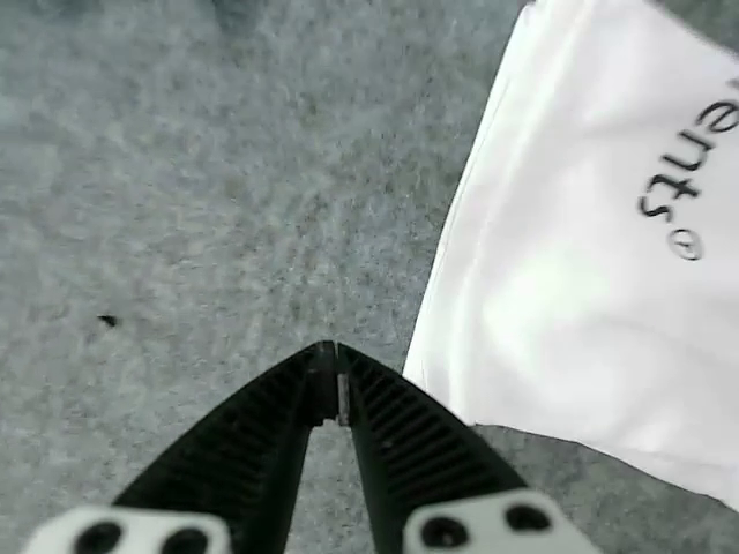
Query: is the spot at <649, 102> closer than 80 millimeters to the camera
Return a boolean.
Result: False
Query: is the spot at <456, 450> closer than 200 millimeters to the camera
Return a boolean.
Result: True
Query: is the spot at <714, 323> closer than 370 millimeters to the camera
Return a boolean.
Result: True
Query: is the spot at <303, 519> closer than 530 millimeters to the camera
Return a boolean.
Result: True
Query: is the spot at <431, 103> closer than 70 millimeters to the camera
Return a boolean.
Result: False
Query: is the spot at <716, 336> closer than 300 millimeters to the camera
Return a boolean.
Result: True
